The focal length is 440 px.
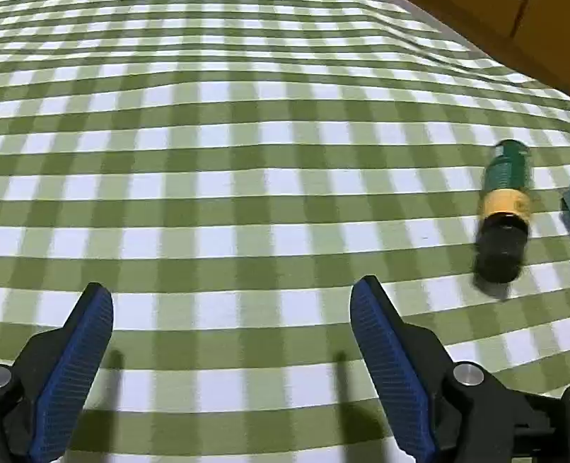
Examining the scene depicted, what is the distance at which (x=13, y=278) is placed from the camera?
0.470 feet

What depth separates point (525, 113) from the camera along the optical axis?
0.238 m

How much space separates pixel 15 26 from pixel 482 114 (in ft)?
1.138

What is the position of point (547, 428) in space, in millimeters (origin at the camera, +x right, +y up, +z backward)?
(55, -42, -72)

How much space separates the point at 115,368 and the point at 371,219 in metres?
0.116

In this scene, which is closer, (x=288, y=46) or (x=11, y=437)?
(x=11, y=437)

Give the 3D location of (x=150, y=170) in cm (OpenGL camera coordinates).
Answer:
(-5.9, 2.6, -18.3)

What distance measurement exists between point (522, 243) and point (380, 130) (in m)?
0.091

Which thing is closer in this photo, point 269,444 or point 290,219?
point 269,444

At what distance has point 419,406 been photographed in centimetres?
7.7

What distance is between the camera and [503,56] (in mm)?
1417

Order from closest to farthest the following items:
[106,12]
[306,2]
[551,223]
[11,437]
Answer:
1. [11,437]
2. [551,223]
3. [106,12]
4. [306,2]

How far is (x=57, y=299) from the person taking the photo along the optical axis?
0.467ft

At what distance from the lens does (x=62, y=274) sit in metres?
0.149

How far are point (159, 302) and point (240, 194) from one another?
0.191ft

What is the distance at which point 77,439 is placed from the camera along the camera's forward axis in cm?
11.6

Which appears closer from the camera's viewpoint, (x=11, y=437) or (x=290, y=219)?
(x=11, y=437)

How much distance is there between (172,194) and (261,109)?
65mm

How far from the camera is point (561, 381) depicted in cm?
14.5

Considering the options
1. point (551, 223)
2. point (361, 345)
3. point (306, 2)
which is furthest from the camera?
point (306, 2)

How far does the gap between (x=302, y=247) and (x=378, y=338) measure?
7.4 centimetres

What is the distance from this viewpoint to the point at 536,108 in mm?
248

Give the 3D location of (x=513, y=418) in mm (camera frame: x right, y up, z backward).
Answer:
(44, -36, -69)
